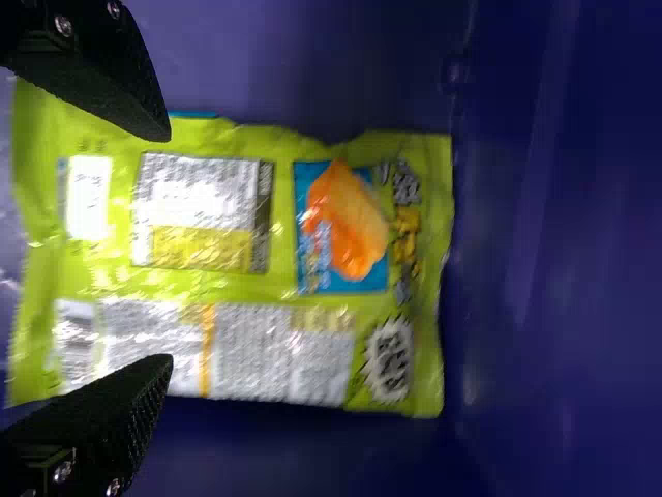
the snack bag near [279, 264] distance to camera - 20.7 centimeters
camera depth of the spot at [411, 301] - 23.3 centimeters
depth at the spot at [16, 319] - 23.3 centimeters
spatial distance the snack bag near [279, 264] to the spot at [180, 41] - 14.3 centimeters
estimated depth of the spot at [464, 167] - 24.3 centimeters
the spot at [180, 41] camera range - 23.2 centimeters
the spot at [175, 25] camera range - 23.1 centimeters
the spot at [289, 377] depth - 21.6 centimeters
